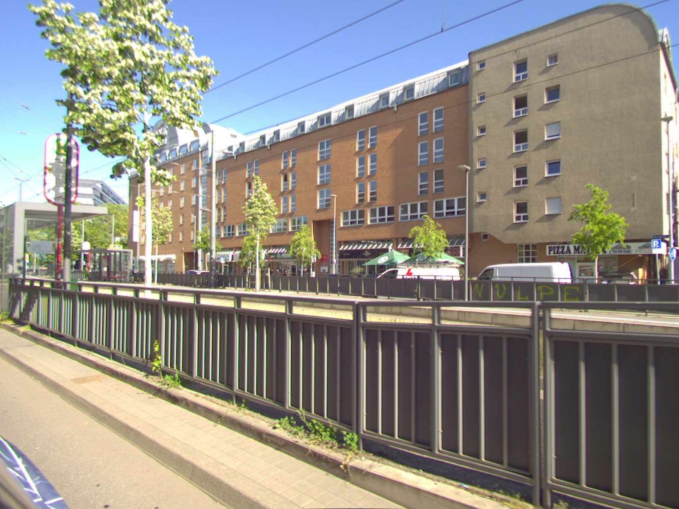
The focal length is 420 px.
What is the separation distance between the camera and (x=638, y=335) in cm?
888

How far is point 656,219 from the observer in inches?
1037

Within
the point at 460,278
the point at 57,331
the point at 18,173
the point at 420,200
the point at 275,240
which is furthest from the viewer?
the point at 275,240

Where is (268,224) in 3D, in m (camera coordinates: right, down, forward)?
(-3.63, -1.50, 21.96)

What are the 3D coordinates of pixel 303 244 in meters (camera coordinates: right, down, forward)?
(-3.39, -0.89, 40.11)

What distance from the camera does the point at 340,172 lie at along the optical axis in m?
46.6

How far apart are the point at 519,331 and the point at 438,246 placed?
2144cm

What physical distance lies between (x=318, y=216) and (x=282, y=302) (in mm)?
32450

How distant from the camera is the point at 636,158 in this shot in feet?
88.9

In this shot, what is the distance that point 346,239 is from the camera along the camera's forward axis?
45.7 meters

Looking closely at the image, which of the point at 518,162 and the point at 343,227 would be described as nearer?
the point at 518,162

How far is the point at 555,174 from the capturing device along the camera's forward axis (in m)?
30.7

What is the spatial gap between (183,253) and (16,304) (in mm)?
64518

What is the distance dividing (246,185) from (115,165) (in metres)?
54.2

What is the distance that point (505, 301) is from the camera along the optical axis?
1341 centimetres

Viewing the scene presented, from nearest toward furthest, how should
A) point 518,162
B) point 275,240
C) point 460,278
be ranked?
point 460,278 < point 518,162 < point 275,240

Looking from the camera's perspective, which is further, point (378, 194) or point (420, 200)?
point (378, 194)

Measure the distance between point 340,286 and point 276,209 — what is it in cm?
593

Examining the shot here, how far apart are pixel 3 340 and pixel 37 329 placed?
1.75 ft

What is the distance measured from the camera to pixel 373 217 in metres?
44.8

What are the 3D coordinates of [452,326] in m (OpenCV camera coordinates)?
(2.90, 1.79, 10.73)

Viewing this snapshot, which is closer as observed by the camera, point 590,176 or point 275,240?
point 590,176

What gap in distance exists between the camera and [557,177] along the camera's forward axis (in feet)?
99.8
